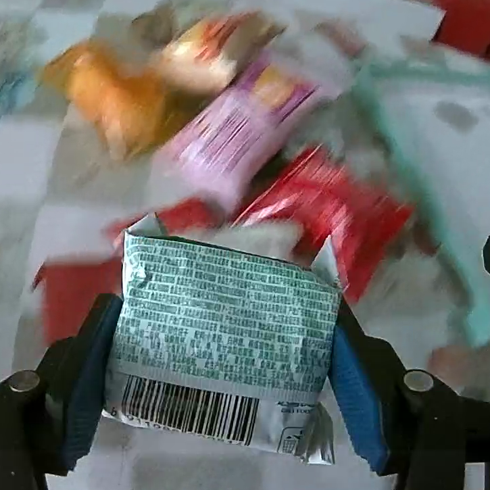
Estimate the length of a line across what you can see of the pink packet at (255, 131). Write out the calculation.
Actual size ≈ 4.8 cm
Edges: (217, 97), (277, 151)
Size in pixels = sqrt((277 - 217)^2 + (151 - 97)^2) = 81 px
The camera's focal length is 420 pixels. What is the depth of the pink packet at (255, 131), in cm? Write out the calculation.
Depth = focal length * actual size / size in pixels = 420 * 4.8 / 81 = 24.9 cm
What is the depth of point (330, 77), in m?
0.344
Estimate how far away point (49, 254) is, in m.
0.214
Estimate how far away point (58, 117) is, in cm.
27.0
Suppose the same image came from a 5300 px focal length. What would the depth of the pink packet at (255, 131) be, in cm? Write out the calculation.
Depth = focal length * actual size / size in pixels = 5300 * 4.8 / 81 = 314.1 cm
